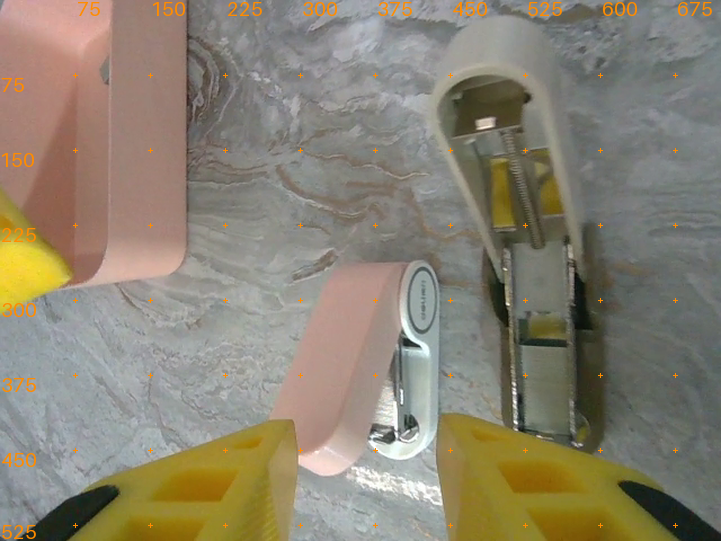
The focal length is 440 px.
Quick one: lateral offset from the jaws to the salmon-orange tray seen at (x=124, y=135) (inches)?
left by 4.2

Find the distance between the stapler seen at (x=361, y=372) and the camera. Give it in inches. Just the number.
4.5

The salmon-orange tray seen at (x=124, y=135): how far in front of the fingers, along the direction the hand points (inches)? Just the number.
5.2

